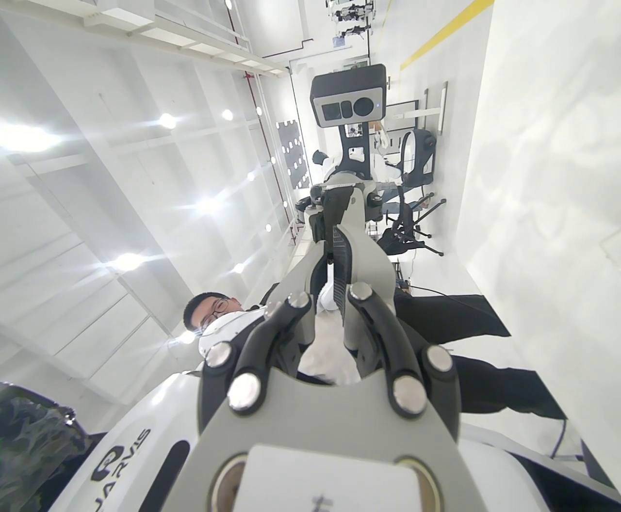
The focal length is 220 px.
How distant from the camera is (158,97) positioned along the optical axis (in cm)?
356.7

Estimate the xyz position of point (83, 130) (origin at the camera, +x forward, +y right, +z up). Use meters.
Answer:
(2.725, -3.108, 1.379)

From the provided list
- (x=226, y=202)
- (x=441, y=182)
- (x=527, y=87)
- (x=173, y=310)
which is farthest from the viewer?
(x=226, y=202)

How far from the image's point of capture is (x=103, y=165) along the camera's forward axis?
2862 mm

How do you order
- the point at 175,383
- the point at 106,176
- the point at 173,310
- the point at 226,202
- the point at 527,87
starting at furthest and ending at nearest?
1. the point at 226,202
2. the point at 173,310
3. the point at 106,176
4. the point at 175,383
5. the point at 527,87

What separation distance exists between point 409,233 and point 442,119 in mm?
1317

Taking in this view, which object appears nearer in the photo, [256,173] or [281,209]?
[256,173]

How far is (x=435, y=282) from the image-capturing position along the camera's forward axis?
9.550 ft

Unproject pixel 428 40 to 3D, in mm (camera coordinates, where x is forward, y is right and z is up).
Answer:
(2586, 1190, 2378)

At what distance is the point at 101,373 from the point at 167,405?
3892 mm

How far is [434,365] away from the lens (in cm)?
6.9

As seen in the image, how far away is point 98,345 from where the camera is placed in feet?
9.045

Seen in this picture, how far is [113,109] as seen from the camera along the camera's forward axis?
301.3 centimetres

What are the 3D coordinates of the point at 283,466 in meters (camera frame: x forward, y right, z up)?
(0.046, -0.010, -0.049)

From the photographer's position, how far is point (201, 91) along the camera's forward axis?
4.292 meters

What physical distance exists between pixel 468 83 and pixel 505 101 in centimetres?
203.8

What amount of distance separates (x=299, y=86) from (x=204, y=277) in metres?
5.643

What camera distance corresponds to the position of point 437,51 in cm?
235.7

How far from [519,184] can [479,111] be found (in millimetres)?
175

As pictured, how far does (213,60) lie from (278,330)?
6352mm

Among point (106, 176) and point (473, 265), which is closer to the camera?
point (473, 265)

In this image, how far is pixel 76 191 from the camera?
2696 mm

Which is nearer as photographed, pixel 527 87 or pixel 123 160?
pixel 527 87
